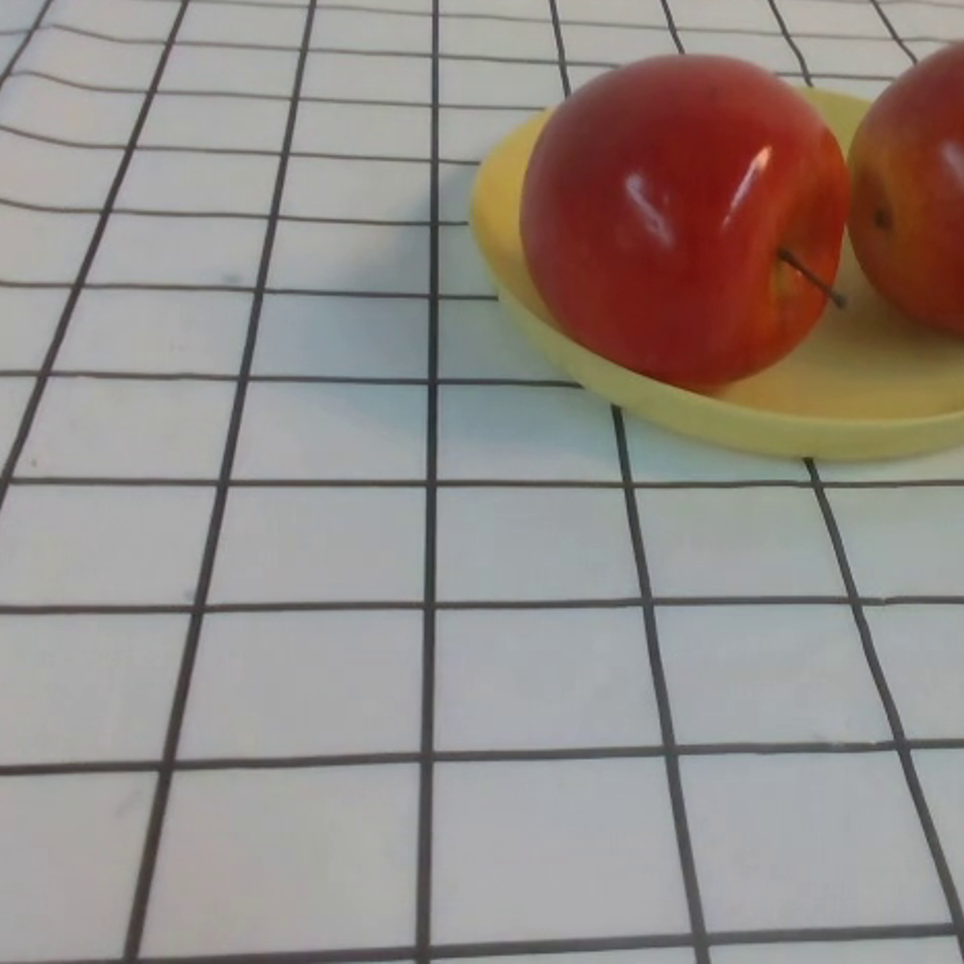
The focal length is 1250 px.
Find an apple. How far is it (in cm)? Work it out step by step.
Location: (683, 168)
Endpoints: (638, 372), (727, 59)
Size in the image = sqrt((727 - 638)**2 + (372 - 59)**2) = 325 px
Actual size ~ 7.8 cm
Distance from the camera = focal length * actual size / size in the image = 1250 * 7.8 / 325 = 30.0 cm
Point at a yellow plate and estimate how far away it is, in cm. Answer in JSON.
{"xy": [871, 385], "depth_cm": 34.6}
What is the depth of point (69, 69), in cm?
44.2
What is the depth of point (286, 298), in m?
0.35
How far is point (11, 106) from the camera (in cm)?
41.8
